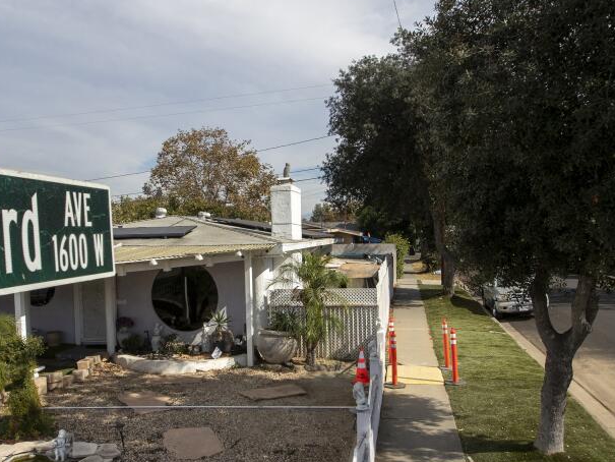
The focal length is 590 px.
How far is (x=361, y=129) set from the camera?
25.3 metres

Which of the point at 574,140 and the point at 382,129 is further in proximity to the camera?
the point at 382,129

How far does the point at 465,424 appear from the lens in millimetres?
8504

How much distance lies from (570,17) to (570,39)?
0.20 m

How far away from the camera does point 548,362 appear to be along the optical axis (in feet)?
24.1

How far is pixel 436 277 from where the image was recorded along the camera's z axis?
40.4 meters

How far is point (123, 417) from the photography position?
833cm

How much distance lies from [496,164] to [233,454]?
4.59 metres

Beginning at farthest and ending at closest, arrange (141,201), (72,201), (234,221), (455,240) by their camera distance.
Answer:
(141,201) → (234,221) → (455,240) → (72,201)

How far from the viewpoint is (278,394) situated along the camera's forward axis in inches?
380

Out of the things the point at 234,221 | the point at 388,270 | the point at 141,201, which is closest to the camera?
the point at 234,221

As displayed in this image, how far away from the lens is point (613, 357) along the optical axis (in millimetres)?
13343

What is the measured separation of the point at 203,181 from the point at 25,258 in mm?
33865

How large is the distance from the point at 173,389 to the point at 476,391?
5.29m

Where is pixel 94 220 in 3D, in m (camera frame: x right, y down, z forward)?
(-0.92, -0.04, 2.48)

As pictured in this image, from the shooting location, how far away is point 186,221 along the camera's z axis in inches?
630

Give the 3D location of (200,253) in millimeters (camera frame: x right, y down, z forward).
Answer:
(-2069, 456, 11147)

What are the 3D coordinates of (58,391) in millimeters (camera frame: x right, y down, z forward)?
(-4366, 2808, 9895)

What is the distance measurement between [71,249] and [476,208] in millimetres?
5334

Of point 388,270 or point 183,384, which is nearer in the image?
point 183,384

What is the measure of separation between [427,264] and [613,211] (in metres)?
45.8

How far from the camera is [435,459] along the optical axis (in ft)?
23.7

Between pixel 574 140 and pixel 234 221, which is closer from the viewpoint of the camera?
pixel 574 140
